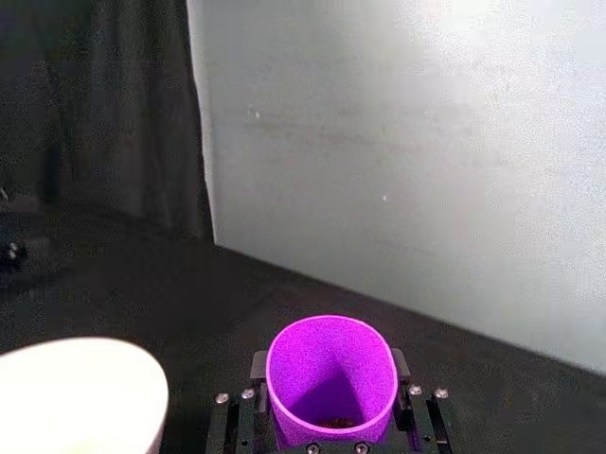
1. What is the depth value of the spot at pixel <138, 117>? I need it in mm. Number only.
845
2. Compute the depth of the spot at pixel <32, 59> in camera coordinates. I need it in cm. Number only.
70
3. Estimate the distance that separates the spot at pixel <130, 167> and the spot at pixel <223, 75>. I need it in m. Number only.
0.31
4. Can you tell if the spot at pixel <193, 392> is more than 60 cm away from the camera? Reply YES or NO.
NO
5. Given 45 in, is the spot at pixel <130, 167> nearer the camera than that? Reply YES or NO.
YES
